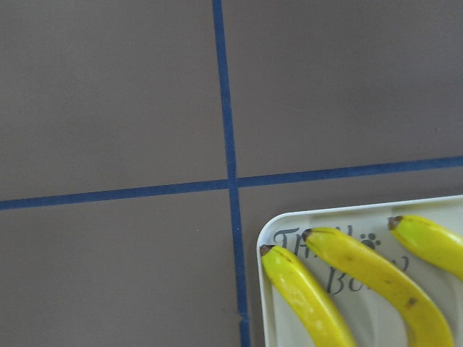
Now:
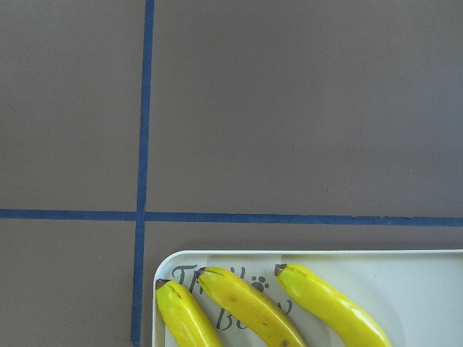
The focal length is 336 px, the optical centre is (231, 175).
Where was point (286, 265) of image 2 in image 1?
[401, 217]
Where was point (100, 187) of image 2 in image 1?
[188, 158]
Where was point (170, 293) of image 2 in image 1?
[277, 258]
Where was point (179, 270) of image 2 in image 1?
[281, 235]
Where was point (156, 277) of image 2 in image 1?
[259, 244]
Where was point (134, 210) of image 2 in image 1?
[226, 177]
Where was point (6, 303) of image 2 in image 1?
[112, 283]
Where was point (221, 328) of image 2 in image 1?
[332, 292]
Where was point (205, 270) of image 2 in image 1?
[312, 230]
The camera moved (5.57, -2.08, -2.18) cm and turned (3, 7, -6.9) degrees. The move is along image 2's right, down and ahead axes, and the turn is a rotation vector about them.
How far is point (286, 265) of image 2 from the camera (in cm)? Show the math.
In image 1: (401, 217)
Lens distortion: small
Corrected for the turn = (401, 217) rotated by (-3, -7, 6.9) degrees = (347, 249)
Parallax in x = 347 − 286 = 61 px
Pixels from centre = 347 − 231 = 116 px
Depth = (focal length × move right − pixels from centre × move ahead) ÷ parallax = (336 × 5.57 − 116 × (-2.18)) ÷ 61 = (1871.52 − (-252.88)) ÷ 61 = 2124.4 ÷ 61 = 34.8 cm
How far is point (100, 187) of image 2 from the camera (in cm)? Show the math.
In image 1: (188, 158)
Lens distortion: small
Corrected for the turn = (188, 158) rotated by (-3, -7, 6.9) degrees = (147, 168)
Parallax in x = 147 − 100 = 47 px
Pixels from centre = 147 − 231 = -84 px
Depth = (focal length × move right − pixels from centre × move ahead) ÷ parallax = (336 × 5.57 − (-84) × (-2.18)) ÷ 47 = (1871.52 − 183.12) ÷ 47 = 1688.4 ÷ 47 = 35.9 cm
